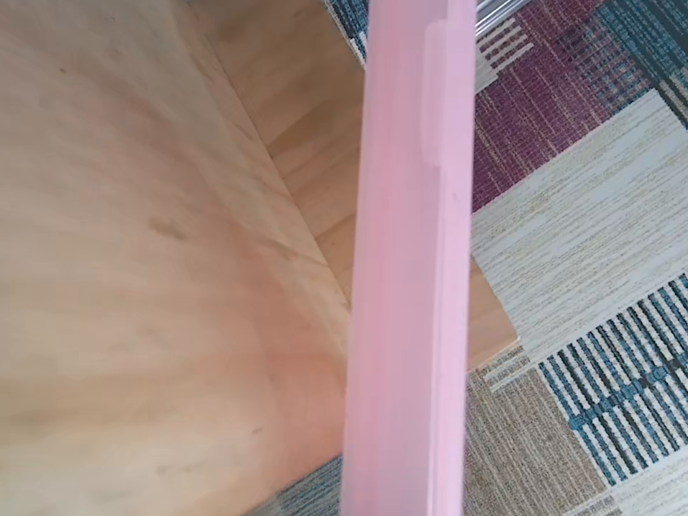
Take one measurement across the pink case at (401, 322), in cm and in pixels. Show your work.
Actual span: about 1.9 cm
Edge pixels: (351, 321), (466, 324)
Span in the image = sqrt((466 - 351)^2 + (324 - 321)^2) = 115 px
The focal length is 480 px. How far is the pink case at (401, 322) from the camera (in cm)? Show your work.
Distance = focal length * actual span / span in the image = 480 * 1.9 / 115 = 7.9 cm
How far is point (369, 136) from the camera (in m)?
0.09
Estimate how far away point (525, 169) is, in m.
0.65
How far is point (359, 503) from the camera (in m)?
0.08
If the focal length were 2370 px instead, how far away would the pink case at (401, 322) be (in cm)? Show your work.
Distance = focal length * actual span / span in the image = 2370 * 1.9 / 115 = 39.2 cm
